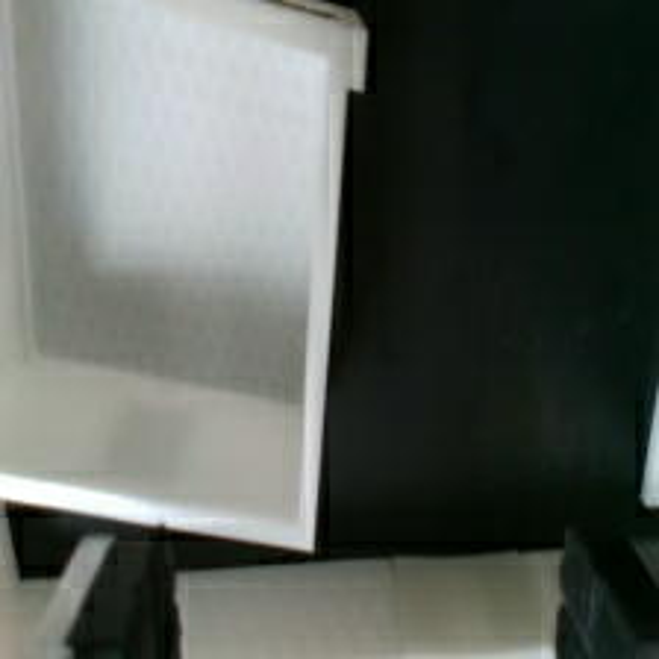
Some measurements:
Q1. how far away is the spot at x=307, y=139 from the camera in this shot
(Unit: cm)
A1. 15.4 cm.

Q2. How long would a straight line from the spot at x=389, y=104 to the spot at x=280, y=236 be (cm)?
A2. My estimate is 4.4 cm.

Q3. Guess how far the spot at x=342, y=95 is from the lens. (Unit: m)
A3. Looks like 0.111 m.

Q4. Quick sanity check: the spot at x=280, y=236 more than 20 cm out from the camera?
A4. No

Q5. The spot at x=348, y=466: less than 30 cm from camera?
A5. Yes

